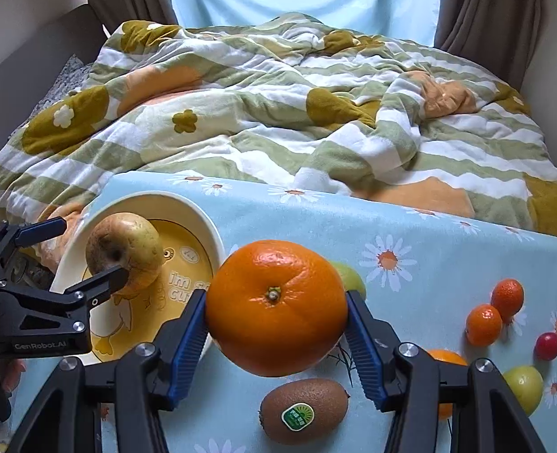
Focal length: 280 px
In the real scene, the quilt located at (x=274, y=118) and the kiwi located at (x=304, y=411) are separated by 59 cm, point to point.
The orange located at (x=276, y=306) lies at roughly 9 cm from the camera.
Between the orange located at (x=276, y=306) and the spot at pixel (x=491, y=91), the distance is 100 cm.
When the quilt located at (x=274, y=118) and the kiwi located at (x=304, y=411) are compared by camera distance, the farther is the quilt.
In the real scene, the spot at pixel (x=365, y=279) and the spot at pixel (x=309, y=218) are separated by 8 cm, point to point.
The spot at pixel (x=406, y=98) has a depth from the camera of 56 cm.
